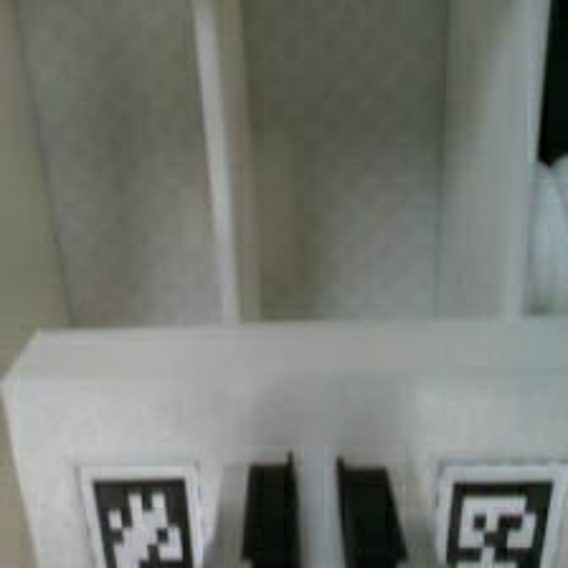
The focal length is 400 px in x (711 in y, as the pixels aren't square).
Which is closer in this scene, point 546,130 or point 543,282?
point 543,282

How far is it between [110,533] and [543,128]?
12.8 cm

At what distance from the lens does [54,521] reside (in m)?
0.072

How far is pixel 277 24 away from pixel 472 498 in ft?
0.276

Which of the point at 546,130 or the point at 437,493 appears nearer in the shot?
the point at 437,493

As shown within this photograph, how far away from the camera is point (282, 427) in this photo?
6.8cm

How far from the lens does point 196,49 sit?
11.6 centimetres

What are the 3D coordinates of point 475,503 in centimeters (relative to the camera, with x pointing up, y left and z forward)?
(-2.2, -3.3, 7.1)

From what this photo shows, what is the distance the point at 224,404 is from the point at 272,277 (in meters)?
0.065

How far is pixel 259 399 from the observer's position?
67mm

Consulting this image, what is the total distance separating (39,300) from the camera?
126 millimetres

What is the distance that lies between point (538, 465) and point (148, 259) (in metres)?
0.110

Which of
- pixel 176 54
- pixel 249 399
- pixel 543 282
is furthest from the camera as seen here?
pixel 176 54

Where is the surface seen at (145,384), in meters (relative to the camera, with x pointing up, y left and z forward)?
(-0.010, 0.024, 0.067)

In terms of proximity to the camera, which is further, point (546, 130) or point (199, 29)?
point (546, 130)

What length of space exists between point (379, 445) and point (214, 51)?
0.167 feet

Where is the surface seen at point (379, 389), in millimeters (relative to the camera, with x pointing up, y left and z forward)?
(-10, -15, 67)

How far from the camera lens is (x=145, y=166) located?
0.124 meters

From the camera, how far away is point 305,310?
0.133m

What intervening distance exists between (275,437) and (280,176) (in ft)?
0.211

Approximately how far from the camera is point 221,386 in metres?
0.067

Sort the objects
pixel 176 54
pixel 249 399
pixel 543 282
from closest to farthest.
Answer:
pixel 249 399, pixel 543 282, pixel 176 54

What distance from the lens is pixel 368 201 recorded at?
12.5cm
